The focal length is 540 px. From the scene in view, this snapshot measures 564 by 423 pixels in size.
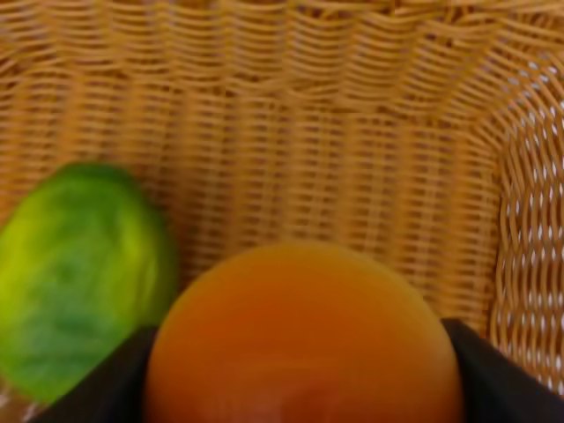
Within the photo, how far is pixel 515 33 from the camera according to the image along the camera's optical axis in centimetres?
21.1

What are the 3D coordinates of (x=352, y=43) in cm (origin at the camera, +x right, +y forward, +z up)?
(2.8, 22.1, 7.0)

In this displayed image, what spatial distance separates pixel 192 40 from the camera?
0.756ft

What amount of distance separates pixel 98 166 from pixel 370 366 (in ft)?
0.490

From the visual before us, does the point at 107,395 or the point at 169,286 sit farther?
the point at 169,286

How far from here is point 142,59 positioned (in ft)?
0.802

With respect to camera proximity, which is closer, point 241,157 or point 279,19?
point 279,19

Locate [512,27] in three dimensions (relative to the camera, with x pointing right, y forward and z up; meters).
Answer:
(0.088, 0.209, 0.071)

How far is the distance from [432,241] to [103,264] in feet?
0.506

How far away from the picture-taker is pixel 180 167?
0.835ft

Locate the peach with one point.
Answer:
[304,338]

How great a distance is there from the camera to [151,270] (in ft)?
0.642

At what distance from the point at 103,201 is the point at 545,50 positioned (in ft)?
0.590

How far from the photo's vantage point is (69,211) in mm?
192

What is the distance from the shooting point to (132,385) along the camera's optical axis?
0.324ft

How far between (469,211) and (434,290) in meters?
0.043

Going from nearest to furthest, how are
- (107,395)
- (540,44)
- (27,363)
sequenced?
(107,395)
(27,363)
(540,44)

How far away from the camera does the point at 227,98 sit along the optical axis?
26.0cm
